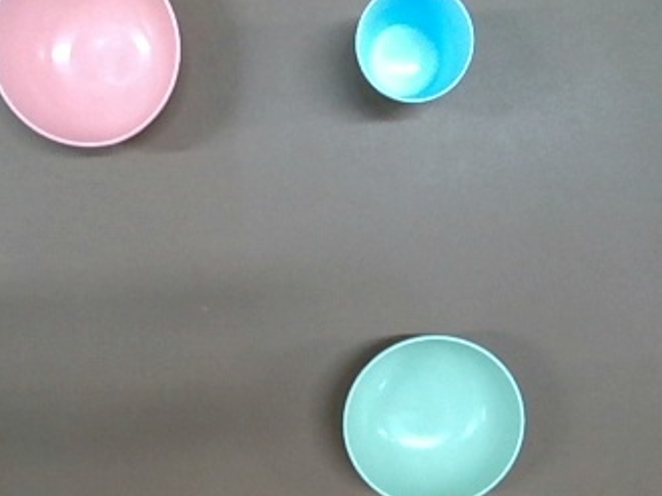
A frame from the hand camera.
Splitting the image down the middle and listing items per half, on which half's list, left or right, does the green bowl at pixel (436,414) not appear?
A: left
B: right
=> A: left
Hooking the green bowl at pixel (436,414) and towing it rightward across the picture would take it which way, toward the centre or away from the centre?
A: away from the centre
B: toward the centre
=> A: away from the centre
